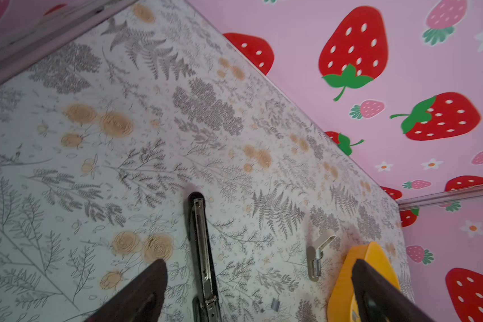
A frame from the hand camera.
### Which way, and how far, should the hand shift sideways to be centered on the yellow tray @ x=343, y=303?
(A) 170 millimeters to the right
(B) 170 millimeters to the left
(A)

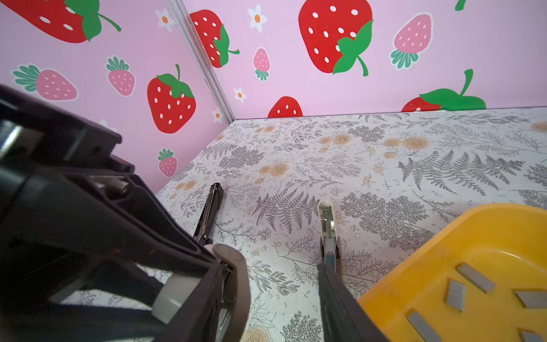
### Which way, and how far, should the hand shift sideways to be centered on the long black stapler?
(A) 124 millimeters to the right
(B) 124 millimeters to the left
(B)

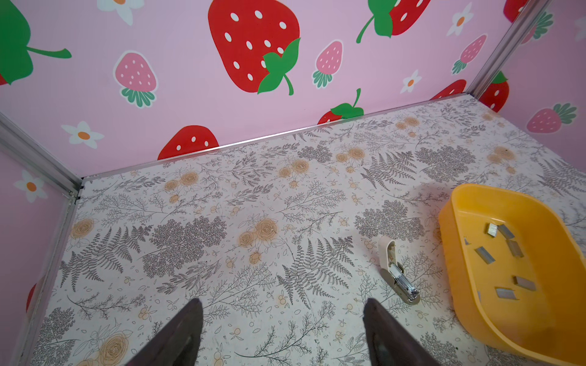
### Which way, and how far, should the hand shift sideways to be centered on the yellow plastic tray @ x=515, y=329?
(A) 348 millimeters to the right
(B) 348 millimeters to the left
(A)

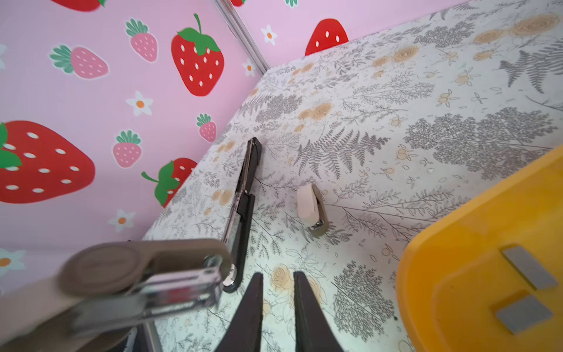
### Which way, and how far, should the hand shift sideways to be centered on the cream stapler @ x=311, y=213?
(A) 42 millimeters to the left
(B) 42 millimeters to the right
(B)

